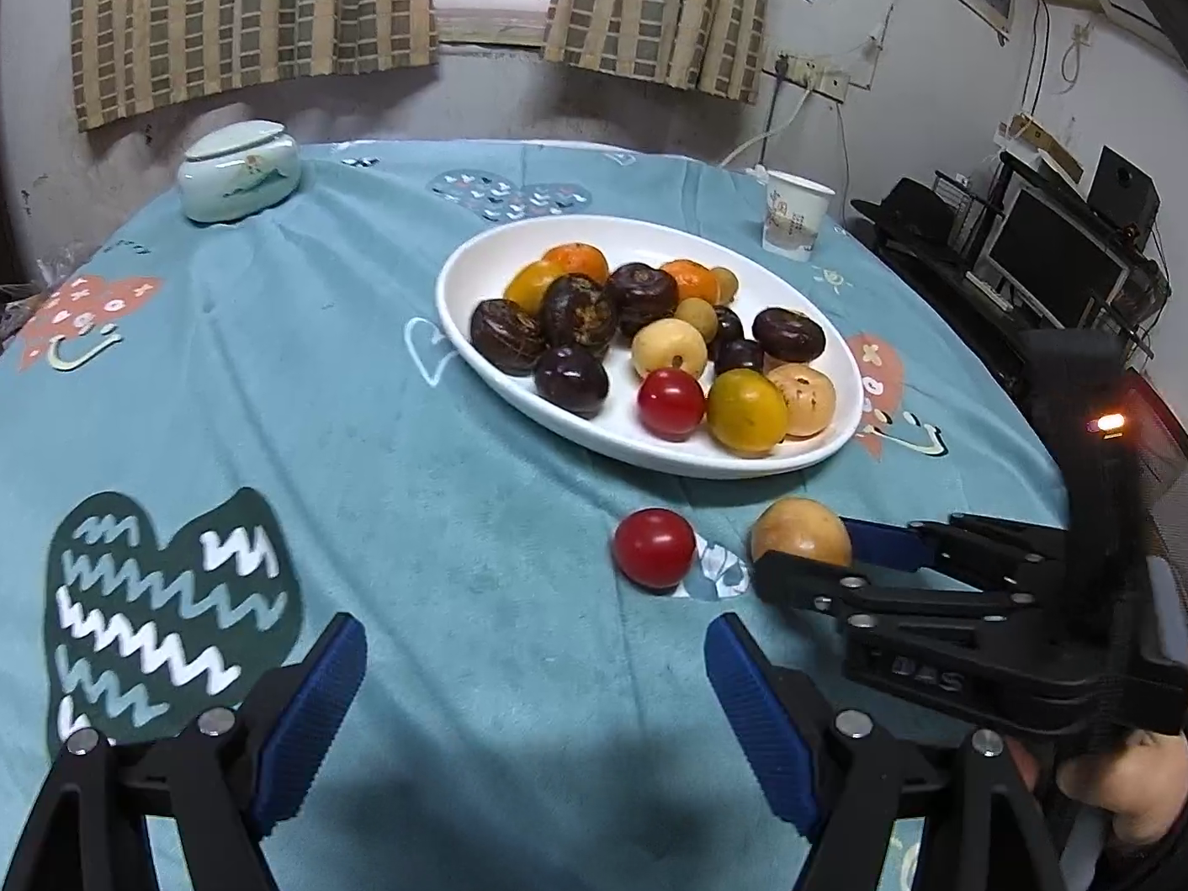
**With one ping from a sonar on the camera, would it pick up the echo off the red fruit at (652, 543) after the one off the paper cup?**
no

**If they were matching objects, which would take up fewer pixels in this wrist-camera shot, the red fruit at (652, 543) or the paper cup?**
the paper cup

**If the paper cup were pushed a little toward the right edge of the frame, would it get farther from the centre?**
yes

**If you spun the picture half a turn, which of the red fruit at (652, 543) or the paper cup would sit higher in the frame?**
the red fruit

